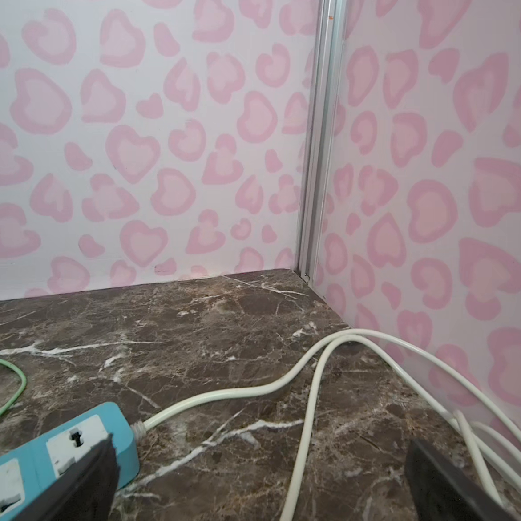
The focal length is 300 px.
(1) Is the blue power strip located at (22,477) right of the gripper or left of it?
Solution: Hmm, left.
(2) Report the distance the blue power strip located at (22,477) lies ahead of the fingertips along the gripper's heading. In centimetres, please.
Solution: Around 4.6 centimetres forward.
